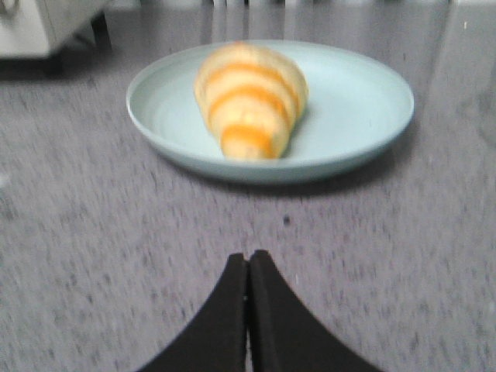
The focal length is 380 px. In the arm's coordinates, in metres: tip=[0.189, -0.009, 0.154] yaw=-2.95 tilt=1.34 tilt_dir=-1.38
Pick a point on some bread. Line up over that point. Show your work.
Bread: pixel (250, 89)
Spot straight below the gripper: (258, 364)
Offset right in the picture: about 0.003 m
Offset up in the picture: about 0.153 m
Picture right, in the arm's axes = (cos(yaw), sin(yaw)) = (cos(-2.95), sin(-2.95)) = (-0.982, -0.190)
Picture up, in the arm's axes = (-sin(yaw), cos(yaw)) = (0.190, -0.982)
Move = offset right * picture right + offset up * picture up = 0.003 * (-0.982, -0.190) + 0.153 * (0.190, -0.982) = (0.026, -0.151) m
Goal = tip + move = (0.189, -0.009) + (0.026, -0.151) = (0.215, -0.160) m
Length of the move = sqrt(0.026^2 + (-0.151)^2) = 0.153 m
Lined up to begin with (within 0.02 m)? 0.153 >= 0.02, so no
